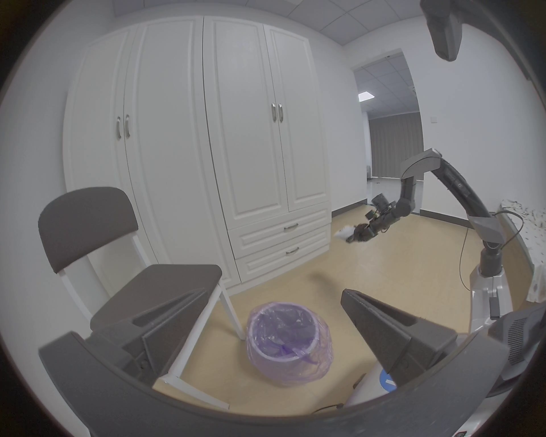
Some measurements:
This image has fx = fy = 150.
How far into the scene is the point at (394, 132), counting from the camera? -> 414.3 cm
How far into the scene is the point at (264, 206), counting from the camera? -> 84.3 cm
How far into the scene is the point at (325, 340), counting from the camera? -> 36.1 cm
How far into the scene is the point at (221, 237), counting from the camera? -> 75.9 cm
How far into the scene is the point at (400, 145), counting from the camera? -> 403.9 cm
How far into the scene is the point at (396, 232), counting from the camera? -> 130.1 cm
